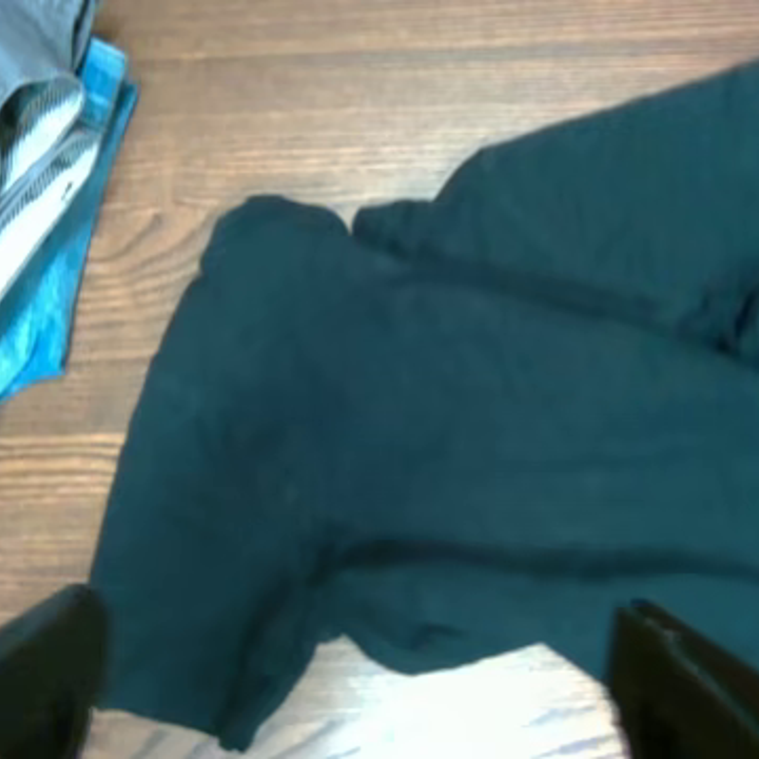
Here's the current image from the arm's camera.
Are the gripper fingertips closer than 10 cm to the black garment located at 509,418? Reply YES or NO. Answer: NO
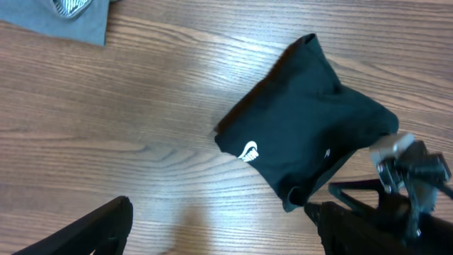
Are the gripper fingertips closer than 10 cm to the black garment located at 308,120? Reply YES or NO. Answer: NO
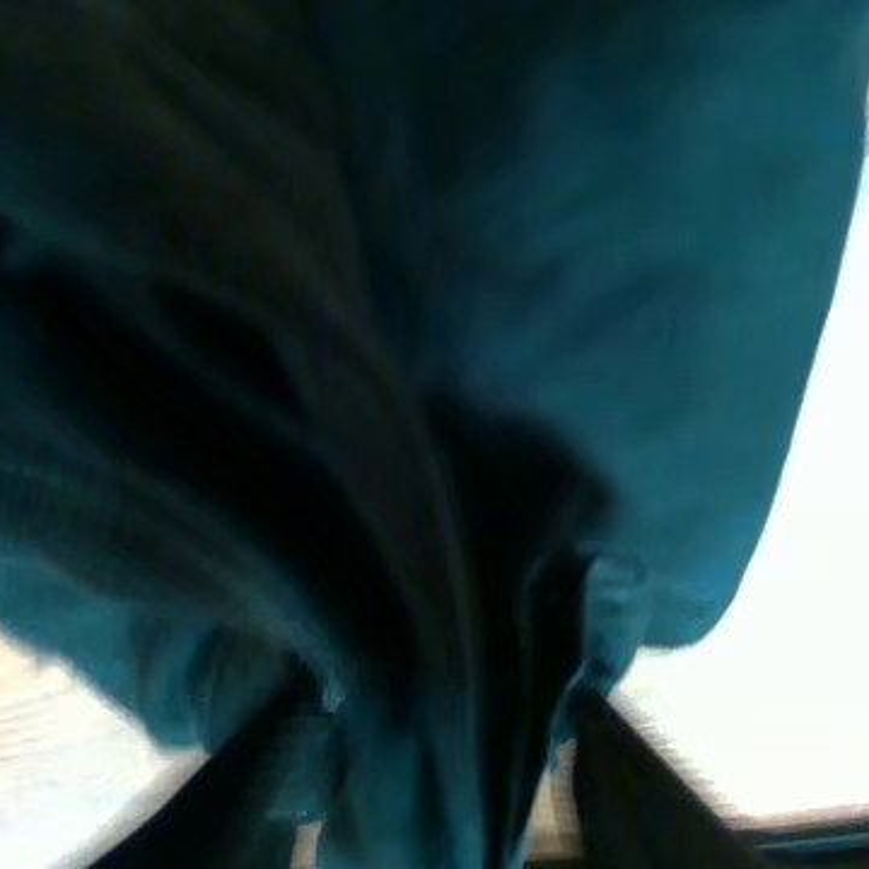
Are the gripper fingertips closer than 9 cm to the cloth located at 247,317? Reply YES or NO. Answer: YES
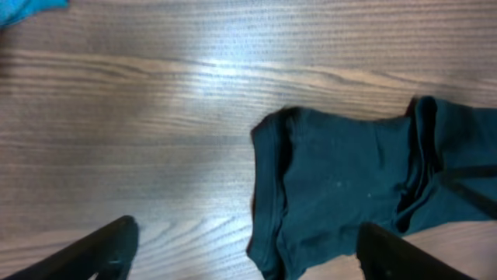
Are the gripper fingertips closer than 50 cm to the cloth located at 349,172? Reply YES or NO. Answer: YES
